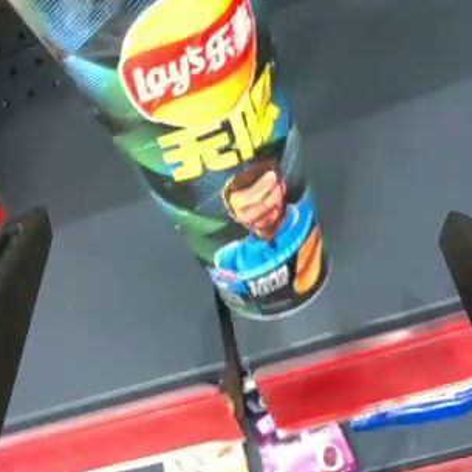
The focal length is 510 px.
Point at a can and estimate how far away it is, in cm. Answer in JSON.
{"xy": [152, 27], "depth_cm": 13.0}
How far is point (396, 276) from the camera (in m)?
0.256
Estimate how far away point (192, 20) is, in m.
0.131
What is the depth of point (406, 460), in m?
0.573
